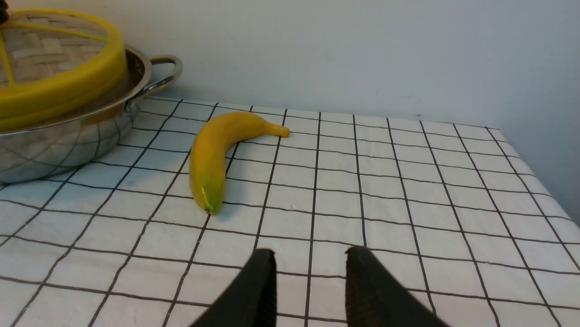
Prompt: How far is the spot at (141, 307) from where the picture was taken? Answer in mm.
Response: About 294 millimeters.

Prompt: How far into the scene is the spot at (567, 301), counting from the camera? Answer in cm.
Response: About 33.5 centimeters from the camera.

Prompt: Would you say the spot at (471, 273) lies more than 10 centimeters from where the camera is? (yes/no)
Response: yes

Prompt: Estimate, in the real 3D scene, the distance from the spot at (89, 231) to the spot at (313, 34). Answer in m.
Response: The distance is about 0.346 meters.

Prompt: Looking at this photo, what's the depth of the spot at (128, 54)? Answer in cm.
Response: It's about 50.5 centimeters away.

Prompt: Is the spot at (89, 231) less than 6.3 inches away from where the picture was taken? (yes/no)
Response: no

